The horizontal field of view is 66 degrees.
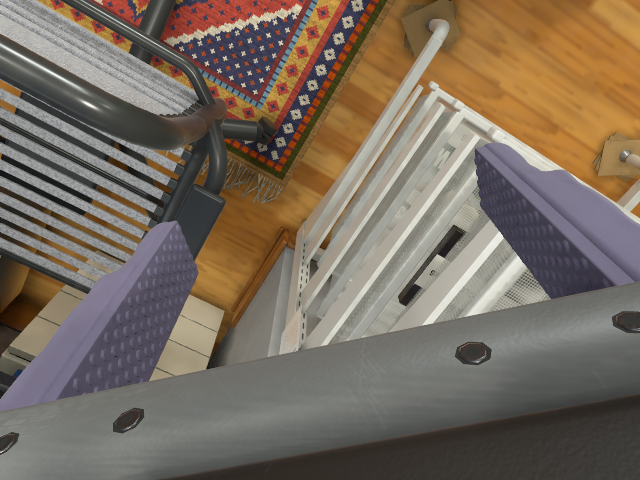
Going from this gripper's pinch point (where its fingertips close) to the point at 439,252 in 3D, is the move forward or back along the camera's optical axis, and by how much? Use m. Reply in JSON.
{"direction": "forward", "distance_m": 0.615}

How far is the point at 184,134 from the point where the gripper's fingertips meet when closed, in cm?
26.7

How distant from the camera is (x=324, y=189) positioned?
1.300m

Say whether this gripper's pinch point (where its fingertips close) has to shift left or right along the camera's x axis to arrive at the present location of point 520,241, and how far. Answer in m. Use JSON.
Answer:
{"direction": "right", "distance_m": 0.054}

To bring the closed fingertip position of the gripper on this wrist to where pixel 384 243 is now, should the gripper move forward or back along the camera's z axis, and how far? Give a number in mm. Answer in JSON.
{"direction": "forward", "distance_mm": 508}

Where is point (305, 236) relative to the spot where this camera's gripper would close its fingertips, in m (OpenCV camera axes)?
(-0.038, 0.001, 1.014)

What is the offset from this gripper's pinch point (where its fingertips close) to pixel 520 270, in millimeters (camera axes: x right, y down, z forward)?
(175, 37, 255)

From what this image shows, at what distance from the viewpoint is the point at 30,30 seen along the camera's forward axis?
21.46 inches

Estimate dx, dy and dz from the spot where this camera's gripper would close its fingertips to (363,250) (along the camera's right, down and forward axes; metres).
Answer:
(0.072, 0.028, 0.670)

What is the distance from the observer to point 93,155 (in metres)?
0.789

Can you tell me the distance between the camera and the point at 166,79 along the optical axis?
0.662 m

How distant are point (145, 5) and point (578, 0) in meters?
0.966

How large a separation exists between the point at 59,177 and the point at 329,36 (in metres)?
0.665

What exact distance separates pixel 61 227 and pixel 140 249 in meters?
0.770

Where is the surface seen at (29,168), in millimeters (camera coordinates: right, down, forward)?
(-499, -123, 851)

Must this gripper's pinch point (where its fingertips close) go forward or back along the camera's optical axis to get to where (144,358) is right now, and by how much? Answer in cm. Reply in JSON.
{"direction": "back", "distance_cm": 4.5}

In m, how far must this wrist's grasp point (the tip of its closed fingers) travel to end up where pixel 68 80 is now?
0.244

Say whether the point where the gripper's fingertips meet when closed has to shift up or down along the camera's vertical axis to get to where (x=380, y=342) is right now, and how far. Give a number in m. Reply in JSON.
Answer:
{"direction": "down", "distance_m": 0.025}

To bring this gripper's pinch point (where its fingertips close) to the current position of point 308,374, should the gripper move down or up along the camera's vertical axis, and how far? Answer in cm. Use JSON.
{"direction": "down", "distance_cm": 2.9}

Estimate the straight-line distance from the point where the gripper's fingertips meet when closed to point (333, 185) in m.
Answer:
1.014
